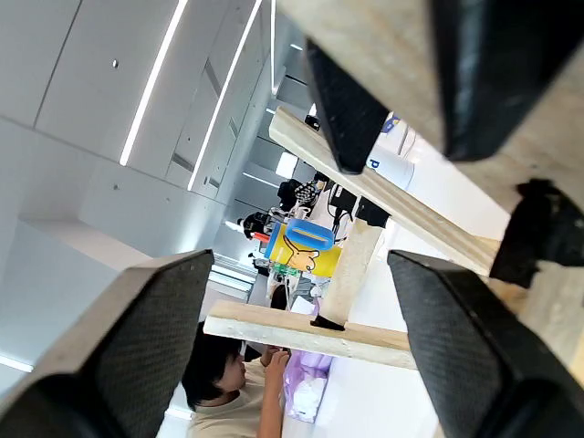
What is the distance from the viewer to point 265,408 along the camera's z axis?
31.54 inches

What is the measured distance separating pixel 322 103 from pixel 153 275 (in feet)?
0.209

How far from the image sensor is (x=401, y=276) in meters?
0.087

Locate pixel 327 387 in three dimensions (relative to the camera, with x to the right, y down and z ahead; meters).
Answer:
(0.050, 0.254, 0.472)

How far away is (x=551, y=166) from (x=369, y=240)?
131mm

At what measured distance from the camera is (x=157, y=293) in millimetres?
65

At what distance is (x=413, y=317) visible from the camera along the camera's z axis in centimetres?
7.9

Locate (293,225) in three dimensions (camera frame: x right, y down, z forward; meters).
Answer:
(-0.008, -0.023, 0.516)

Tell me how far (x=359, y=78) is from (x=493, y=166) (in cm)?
4.0

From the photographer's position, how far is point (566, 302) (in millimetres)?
61

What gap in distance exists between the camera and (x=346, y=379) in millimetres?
411

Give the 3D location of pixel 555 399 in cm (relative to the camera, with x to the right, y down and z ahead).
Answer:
(3.9, 2.4, 4.1)

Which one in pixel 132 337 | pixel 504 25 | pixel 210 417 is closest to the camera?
pixel 504 25

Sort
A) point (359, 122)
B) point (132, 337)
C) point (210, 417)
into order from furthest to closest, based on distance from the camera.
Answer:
point (210, 417) → point (359, 122) → point (132, 337)

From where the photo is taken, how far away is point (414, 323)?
7.8 centimetres

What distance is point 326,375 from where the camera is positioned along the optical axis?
0.500 metres

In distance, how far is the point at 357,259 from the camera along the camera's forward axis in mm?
193

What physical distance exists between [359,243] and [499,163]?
0.126 metres

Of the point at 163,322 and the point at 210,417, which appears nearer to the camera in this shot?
the point at 163,322

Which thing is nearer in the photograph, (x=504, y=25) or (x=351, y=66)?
(x=504, y=25)

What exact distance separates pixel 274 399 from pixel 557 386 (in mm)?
875

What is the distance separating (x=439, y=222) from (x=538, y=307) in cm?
10.6
